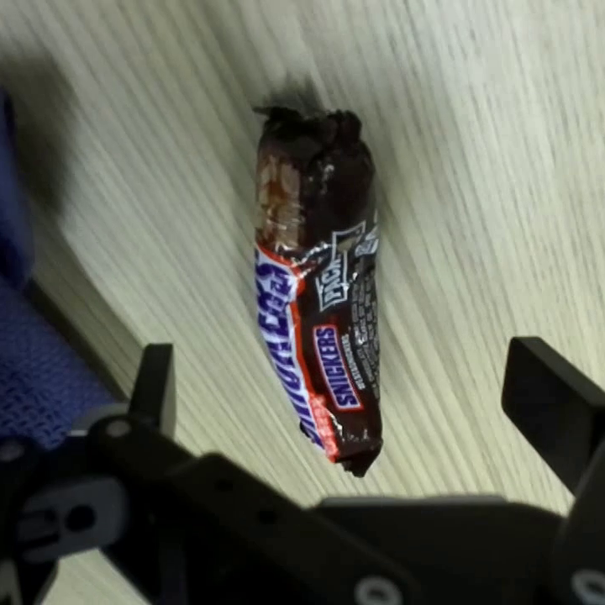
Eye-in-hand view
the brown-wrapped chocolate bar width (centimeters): 4
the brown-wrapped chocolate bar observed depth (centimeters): 16
